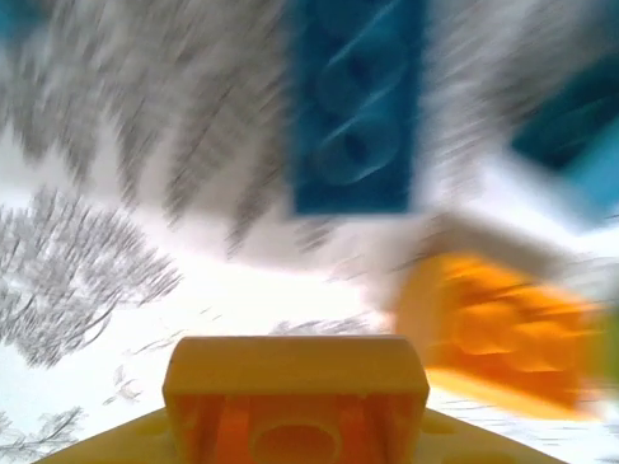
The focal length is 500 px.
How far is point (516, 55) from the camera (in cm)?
12.4
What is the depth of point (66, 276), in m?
0.145
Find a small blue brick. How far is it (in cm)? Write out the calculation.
Position in the image: (359, 9)
Opposite edges: (294, 78), (420, 78)
Span in the image = 420 - 294 = 126 px
Real span: about 2.7 cm
Distance = focal length * real span / span in the image = 500 * 2.7 / 126 = 10.7 cm
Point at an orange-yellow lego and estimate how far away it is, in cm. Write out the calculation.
Position in the image: (502, 340)
Opposite edges: (399, 302), (596, 366)
Span in the image = sqrt((596 - 399)^2 + (366 - 302)^2) = 207 px
Real span: about 5.4 cm
Distance = focal length * real span / span in the image = 500 * 5.4 / 207 = 13.0 cm
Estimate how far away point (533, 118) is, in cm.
12.8
